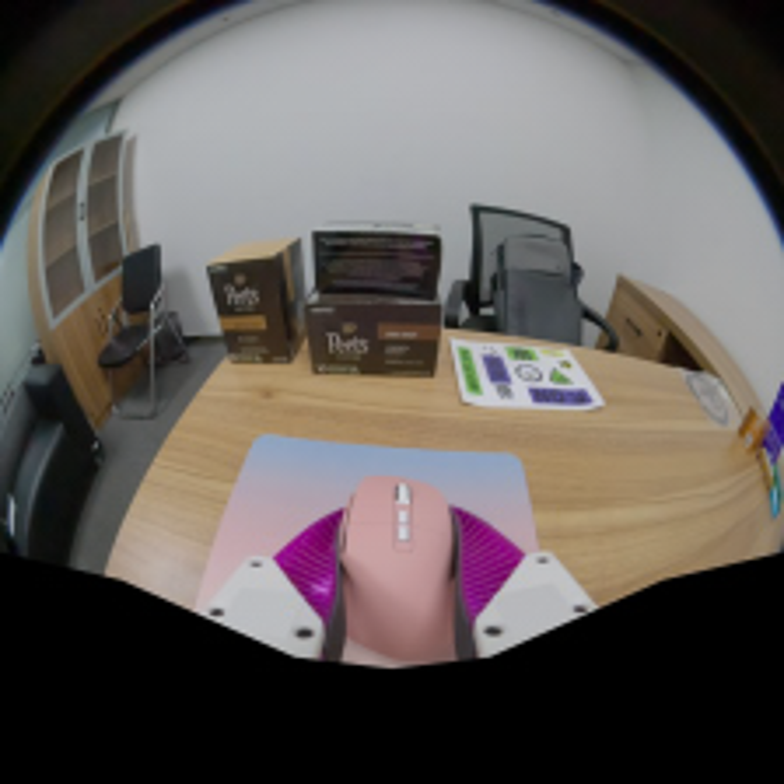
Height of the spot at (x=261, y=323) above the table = 2.5 in
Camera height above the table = 8.9 in
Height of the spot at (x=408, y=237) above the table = 6.6 in
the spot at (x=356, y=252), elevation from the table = 5.9 in
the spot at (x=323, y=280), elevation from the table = 4.6 in
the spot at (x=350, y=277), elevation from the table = 4.8 in
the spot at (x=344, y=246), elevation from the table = 6.1 in
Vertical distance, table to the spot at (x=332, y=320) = 3.1 in
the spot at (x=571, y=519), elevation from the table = 0.0 in
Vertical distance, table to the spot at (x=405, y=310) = 3.5 in
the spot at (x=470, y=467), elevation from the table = 0.0 in
